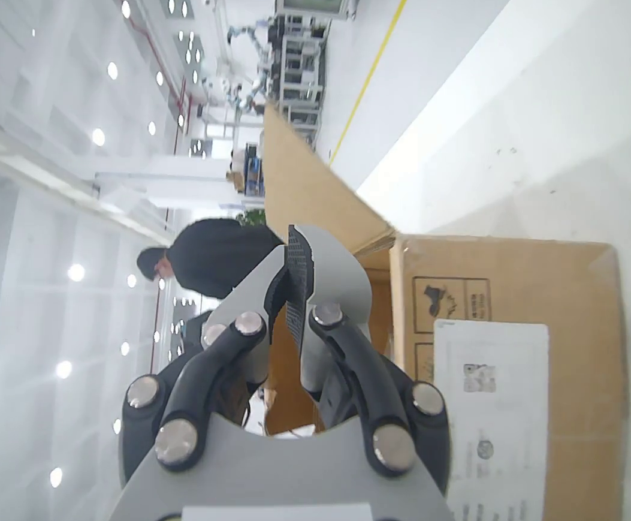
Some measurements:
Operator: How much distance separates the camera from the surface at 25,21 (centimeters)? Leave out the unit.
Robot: 268.6
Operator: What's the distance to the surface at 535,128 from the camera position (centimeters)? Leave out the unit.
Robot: 25.3
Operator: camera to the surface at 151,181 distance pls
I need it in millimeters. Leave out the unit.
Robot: 5340
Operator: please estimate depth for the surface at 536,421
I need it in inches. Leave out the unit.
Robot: 6.7
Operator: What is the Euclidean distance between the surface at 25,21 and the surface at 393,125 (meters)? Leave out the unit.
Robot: 4.450
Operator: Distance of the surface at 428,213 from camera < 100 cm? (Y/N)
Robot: Y
